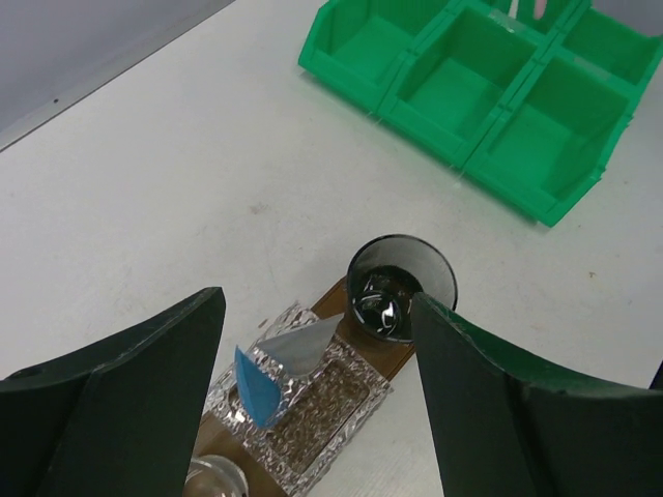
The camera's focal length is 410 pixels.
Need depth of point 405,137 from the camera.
512 millimetres.
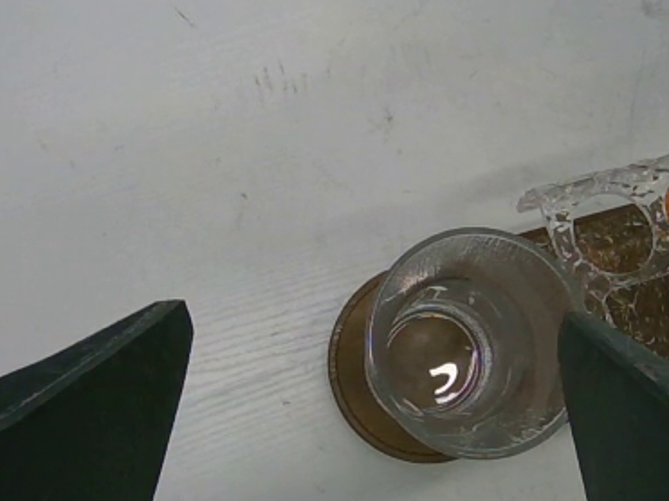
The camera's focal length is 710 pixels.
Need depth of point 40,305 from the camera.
381 millimetres.
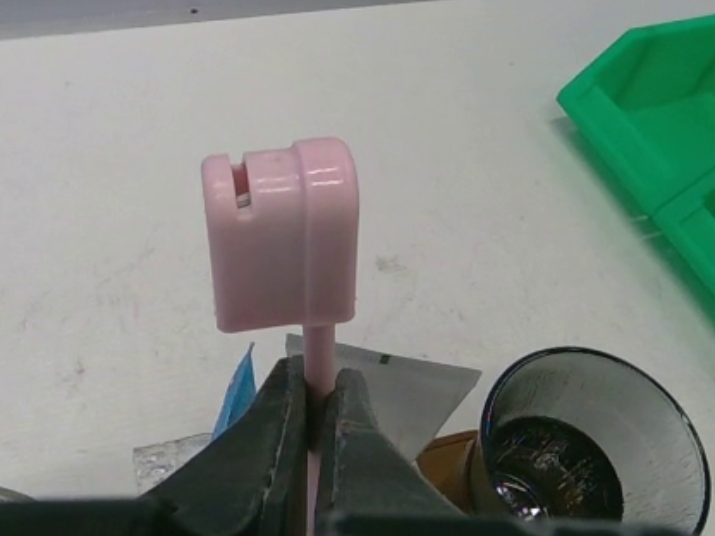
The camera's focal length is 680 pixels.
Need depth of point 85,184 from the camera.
435 millimetres.
